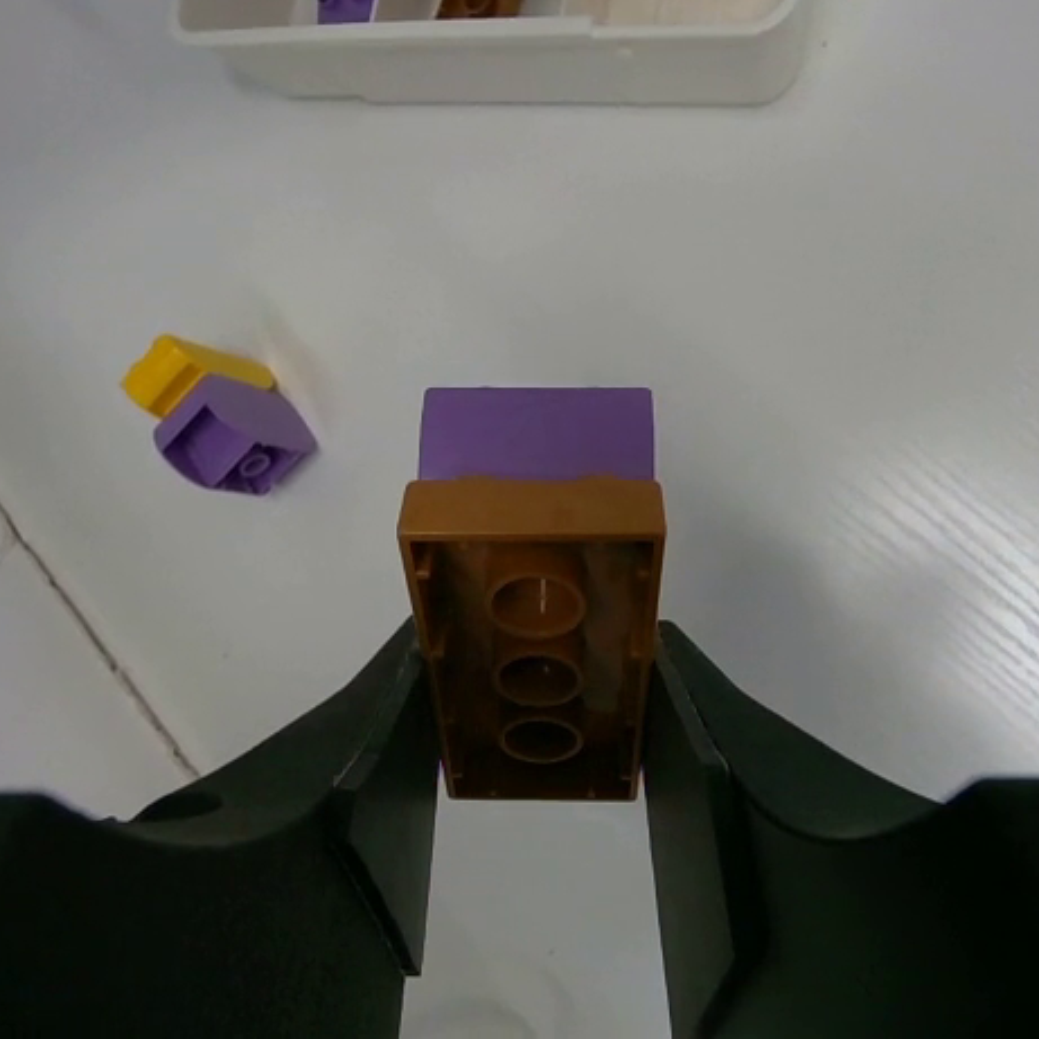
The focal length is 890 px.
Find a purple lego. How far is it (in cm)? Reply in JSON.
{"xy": [233, 436], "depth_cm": 36.0}
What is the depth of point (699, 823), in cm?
8.7
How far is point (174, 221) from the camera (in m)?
0.447
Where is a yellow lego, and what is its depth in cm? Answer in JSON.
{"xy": [167, 373], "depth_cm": 36.2}
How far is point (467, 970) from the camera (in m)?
0.353
